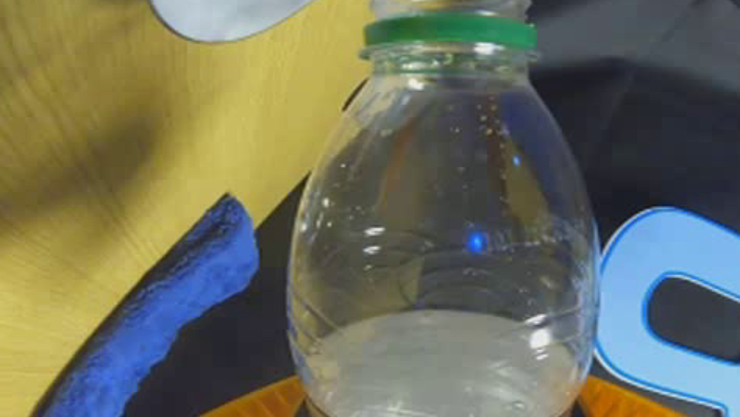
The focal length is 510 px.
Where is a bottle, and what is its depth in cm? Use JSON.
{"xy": [441, 291], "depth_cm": 9.1}
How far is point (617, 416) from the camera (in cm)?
11.0
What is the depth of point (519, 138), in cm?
9.3
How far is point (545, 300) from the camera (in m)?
0.094
